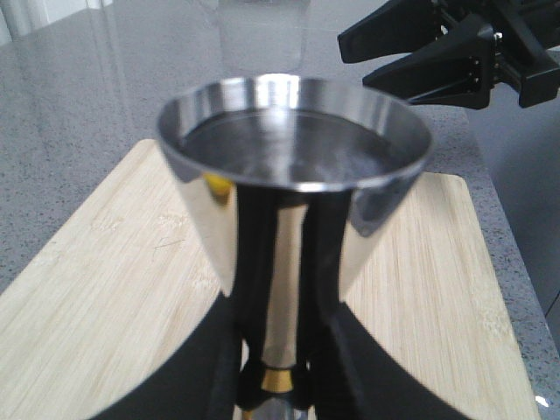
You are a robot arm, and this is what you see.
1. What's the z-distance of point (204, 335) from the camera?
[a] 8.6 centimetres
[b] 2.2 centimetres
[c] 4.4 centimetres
a
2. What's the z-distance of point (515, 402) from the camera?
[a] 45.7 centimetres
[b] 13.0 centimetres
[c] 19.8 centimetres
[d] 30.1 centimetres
c
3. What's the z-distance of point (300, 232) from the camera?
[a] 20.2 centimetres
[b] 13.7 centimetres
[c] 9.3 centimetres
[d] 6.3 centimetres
d
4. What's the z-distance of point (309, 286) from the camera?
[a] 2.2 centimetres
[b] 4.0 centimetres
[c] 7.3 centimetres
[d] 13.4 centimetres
c
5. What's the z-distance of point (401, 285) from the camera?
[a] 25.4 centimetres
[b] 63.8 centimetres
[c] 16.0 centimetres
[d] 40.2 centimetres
a
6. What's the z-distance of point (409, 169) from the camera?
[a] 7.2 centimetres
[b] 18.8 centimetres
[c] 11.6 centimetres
a
